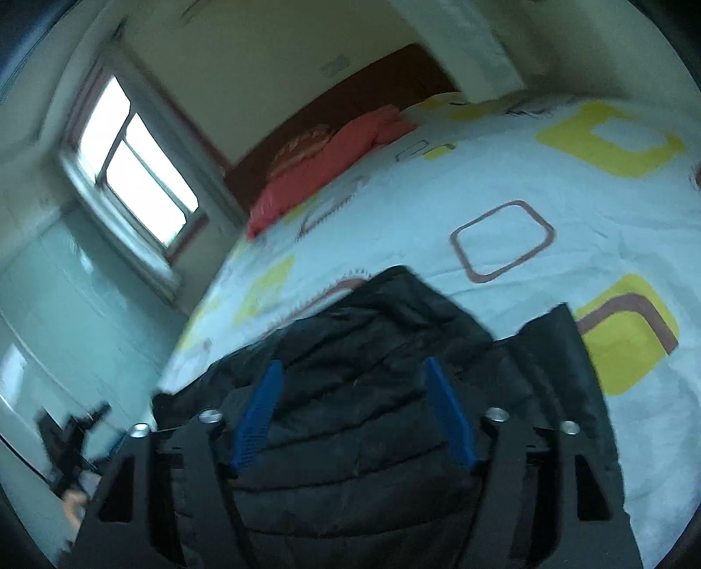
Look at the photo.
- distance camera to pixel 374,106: 4.0ft
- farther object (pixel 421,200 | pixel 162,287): Pixel 162,287
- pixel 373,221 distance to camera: 1.6ft
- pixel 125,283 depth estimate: 5.7ft
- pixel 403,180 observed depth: 1.8ft
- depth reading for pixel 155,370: 5.5ft
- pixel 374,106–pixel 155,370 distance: 7.9ft
